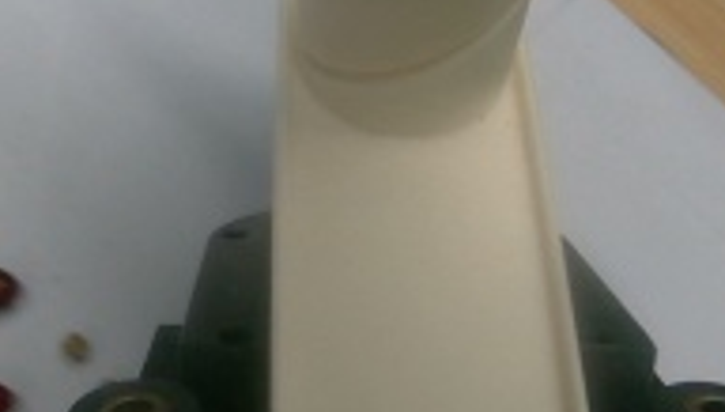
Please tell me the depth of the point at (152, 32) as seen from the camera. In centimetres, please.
17.7
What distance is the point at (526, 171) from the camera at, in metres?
0.092
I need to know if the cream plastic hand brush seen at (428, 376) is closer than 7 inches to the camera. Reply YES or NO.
YES
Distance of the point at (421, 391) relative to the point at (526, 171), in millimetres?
29
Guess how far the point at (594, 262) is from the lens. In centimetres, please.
19.7
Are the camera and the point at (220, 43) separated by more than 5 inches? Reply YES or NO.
YES
